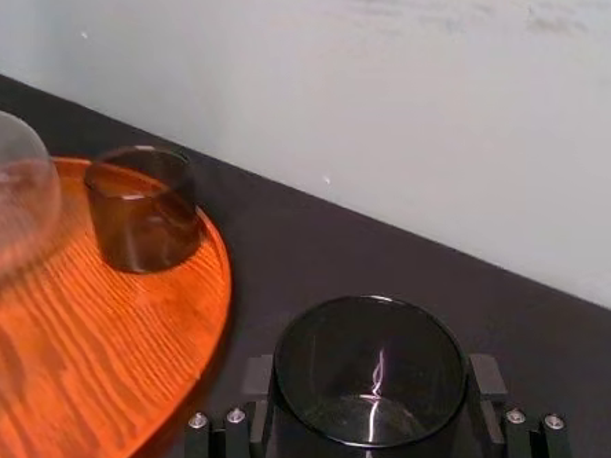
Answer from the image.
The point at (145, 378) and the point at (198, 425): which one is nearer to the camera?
The point at (198, 425)
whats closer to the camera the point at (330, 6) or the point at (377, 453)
The point at (377, 453)
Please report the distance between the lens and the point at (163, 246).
35.0 cm
